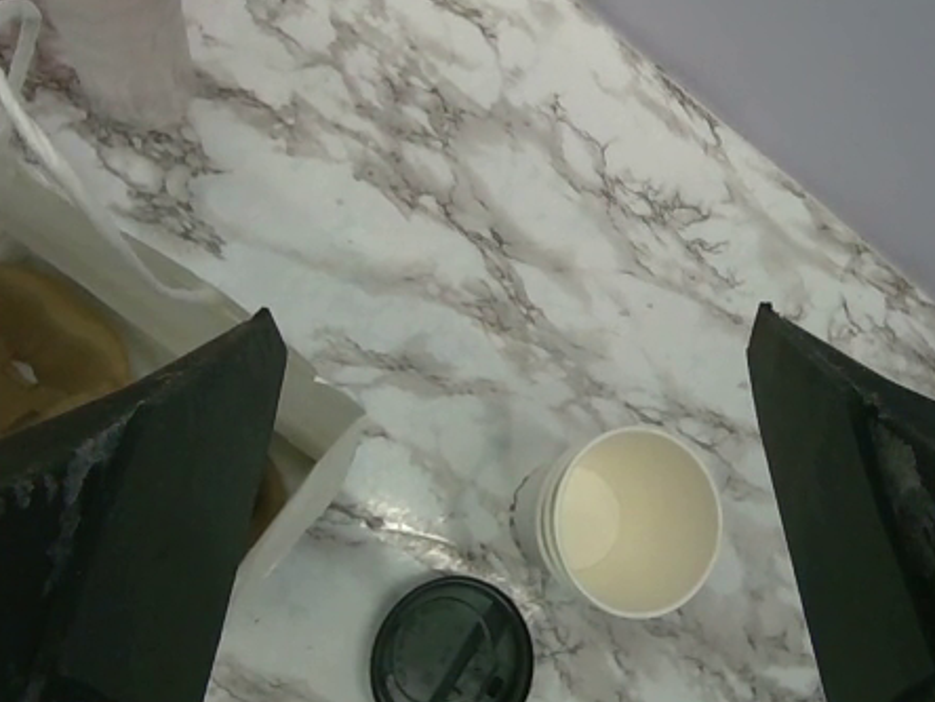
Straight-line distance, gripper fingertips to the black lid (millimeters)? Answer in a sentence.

The gap from the gripper tips to the black lid is around 400 mm.

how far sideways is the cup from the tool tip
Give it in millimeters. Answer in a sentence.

The lateral shift required before the jaws line up with the cup is 50 mm to the right.

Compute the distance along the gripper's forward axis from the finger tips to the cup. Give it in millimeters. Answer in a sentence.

Depth-wise, along the approach, the cup lies in front of the fingers by 109 mm.

